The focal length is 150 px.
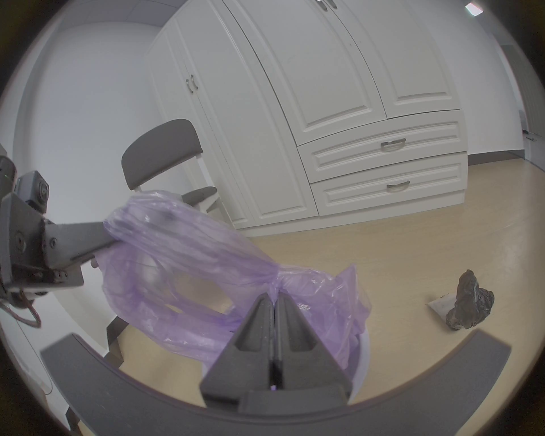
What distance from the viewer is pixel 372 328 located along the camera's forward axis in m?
0.274

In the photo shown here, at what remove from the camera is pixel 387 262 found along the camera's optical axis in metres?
0.422

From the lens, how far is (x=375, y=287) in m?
0.371

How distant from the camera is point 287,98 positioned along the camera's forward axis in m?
0.518

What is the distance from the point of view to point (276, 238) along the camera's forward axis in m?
0.897

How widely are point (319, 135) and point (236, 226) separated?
0.763m

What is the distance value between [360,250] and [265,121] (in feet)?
2.293

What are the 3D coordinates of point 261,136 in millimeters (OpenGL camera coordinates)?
(-54, 390, -649)

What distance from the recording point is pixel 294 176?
694 millimetres

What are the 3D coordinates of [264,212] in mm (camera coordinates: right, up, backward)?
(-50, 36, -873)

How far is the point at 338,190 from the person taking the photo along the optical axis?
645 millimetres

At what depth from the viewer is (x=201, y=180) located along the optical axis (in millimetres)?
928

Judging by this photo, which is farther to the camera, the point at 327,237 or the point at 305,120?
the point at 327,237

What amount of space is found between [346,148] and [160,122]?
4.041 ft

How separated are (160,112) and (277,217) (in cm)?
114.8

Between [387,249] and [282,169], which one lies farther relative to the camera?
[282,169]

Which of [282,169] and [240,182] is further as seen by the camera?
[240,182]

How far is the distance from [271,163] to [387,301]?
712 mm

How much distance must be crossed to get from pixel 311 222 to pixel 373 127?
545mm

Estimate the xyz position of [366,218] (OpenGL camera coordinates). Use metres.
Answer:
(0.471, -0.002, -0.666)

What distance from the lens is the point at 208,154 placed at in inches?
31.72
